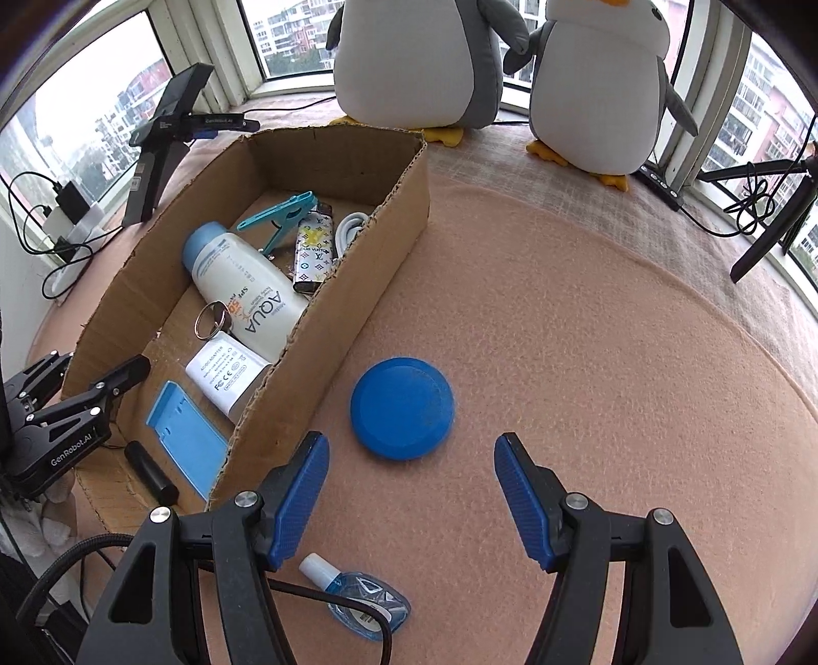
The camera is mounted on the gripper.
Toward the blue round lid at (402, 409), the patterned lighter must move in the image in this vertical direction: down.
Considering only the image's vertical axis, the way the cardboard box at (364, 169) lies from the blue round lid is up.
the on-screen vertical direction for getting the blue round lid to the light blue clothespin is up
For the light blue clothespin to be centred across the width of the image, it must move to the right.
